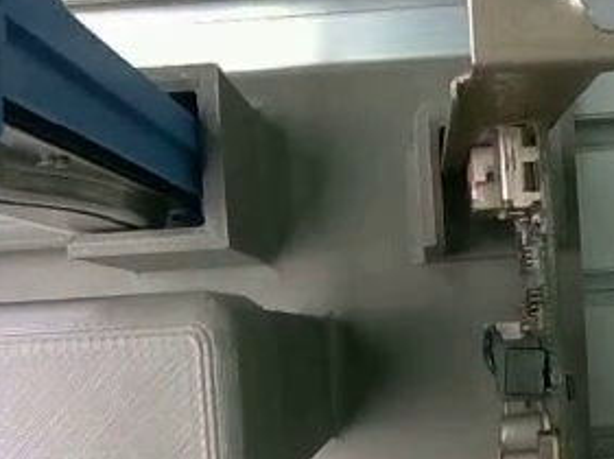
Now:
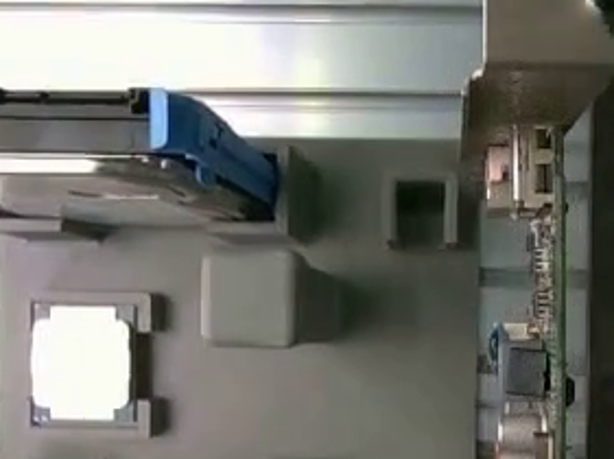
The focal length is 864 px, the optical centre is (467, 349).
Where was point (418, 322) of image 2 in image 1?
[484, 384]
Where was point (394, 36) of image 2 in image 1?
out of view
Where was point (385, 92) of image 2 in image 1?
out of view
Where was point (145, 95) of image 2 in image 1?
out of view
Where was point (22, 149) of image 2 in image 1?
out of view
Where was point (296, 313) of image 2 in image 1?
out of view
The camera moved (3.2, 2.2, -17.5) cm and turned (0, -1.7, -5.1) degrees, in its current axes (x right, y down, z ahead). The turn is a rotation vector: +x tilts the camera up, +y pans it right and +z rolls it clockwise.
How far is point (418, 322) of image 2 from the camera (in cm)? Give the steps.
Match in image 1: (484, 384)
Lens distortion: small
With the camera's turn undone = (484, 384) rotated by (0, 1.7, 5.1) degrees = (506, 387)
Disparity in x = 506 - 418 = 88 px
Pixels from centre = 506 - 467 = 39 px
Depth = (focal length * move right - pixels from centre * move ahead) / disparity = (864 * 3.2 - 39 * (-17.5)) / 88 = (2764.8 - (-682.5)) / 88 = 3447.3 / 88 = 39.2 cm
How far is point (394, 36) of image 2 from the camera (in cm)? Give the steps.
Match in image 1: out of view, so can't triangulate
Depth ≈ 39.3 cm
